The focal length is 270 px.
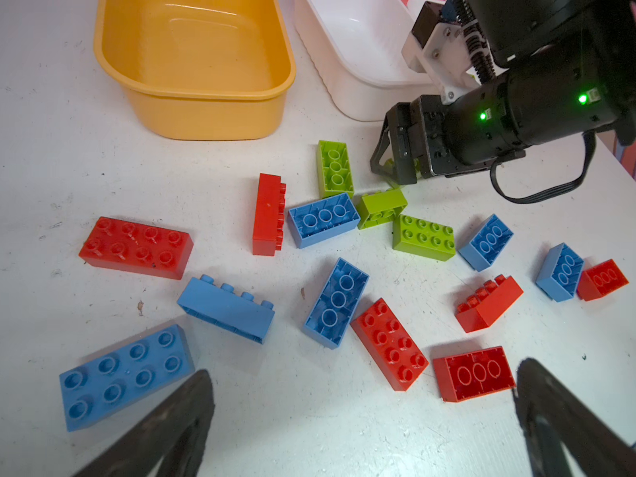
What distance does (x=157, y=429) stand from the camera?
0.07 metres

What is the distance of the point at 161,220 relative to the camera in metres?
0.25

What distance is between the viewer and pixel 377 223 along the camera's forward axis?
0.29m

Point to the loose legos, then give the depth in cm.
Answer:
[336, 303], 23.1 cm

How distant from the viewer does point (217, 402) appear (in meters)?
0.20

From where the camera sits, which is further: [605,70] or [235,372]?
[235,372]

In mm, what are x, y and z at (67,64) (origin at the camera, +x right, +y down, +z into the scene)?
(-257, -169, 299)

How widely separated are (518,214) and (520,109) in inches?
8.90

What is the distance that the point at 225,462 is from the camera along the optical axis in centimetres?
18.6

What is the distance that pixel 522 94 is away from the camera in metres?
0.17

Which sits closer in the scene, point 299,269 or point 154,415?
point 154,415

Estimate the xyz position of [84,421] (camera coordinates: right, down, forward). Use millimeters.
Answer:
(-131, 97, 167)

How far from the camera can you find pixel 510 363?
25.0 centimetres

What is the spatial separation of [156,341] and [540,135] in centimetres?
29.3

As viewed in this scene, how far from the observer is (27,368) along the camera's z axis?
0.19 metres

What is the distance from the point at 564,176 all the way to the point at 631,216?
12.9 centimetres

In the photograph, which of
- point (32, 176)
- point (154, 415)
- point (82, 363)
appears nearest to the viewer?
point (154, 415)

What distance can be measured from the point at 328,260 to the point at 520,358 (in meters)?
0.22
